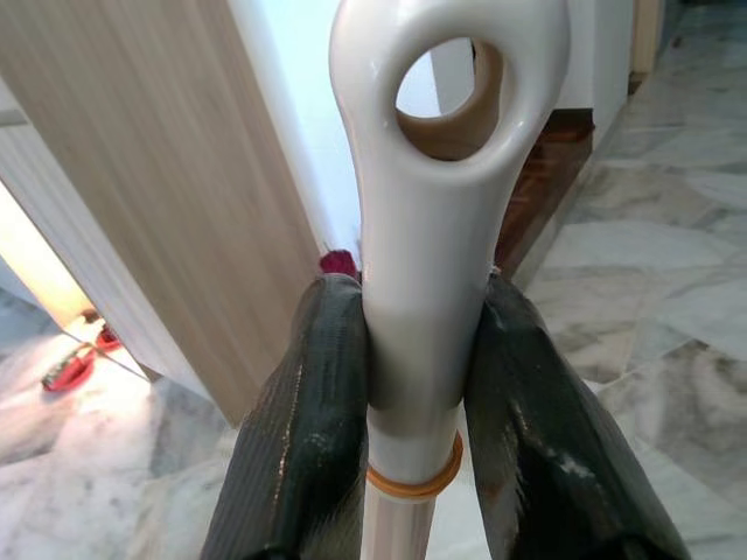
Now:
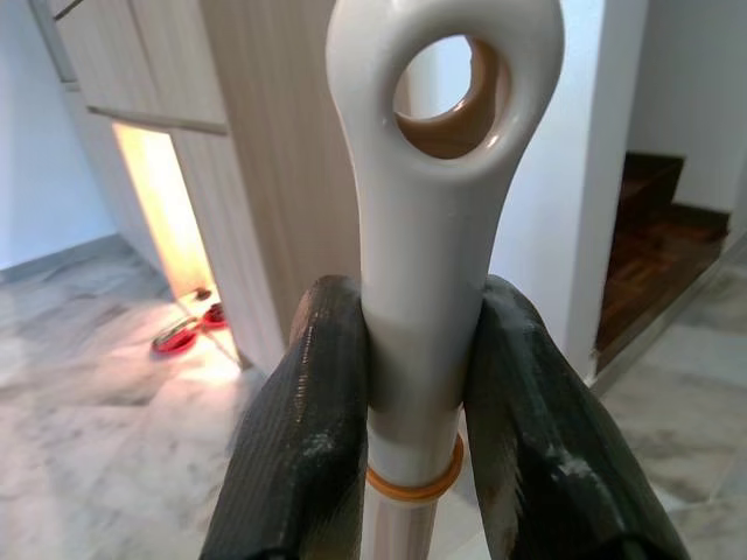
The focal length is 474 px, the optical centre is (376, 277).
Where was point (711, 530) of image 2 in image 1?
[626, 401]
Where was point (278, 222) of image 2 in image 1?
[128, 211]
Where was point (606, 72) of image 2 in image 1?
out of view
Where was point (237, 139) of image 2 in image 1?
[43, 125]
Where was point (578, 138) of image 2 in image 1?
hidden
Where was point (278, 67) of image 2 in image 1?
[69, 30]
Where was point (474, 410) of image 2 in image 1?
on the gripper
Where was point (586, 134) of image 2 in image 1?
hidden
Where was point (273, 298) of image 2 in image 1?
[149, 296]
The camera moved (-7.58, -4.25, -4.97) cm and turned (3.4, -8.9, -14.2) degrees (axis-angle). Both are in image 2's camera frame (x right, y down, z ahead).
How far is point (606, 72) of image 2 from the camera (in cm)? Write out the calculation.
Match in image 1: out of view, so can't triangulate
Estimated depth ≈ 81.0 cm
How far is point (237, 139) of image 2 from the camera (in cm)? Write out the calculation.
Match in image 1: (43, 125)
Lens distortion: small
With the camera's turn undone = (43, 125) rotated by (-3.4, 8.9, 14.2) degrees = (185, 106)
Disparity in x = 185 − 237 = -52 px
Pixels from centre = 185 − 376 = -191 px
Depth = (focal length × move right − pixels from centre × move ahead) ÷ disparity = (474 × (-7.58) − (-191) × (-4.97)) ÷ (-52) = (-3592.92 − 949.27) ÷ (-52) = -4542.19 ÷ (-52) = 87.3 cm
